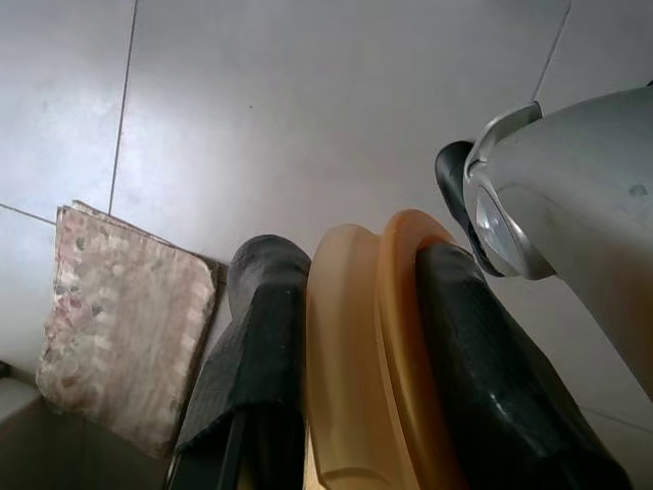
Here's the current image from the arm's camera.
### Is the separation between pixel (197,94) and the camera under 28 cm?
No

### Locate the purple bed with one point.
No purple bed visible

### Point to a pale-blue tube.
Not in this picture

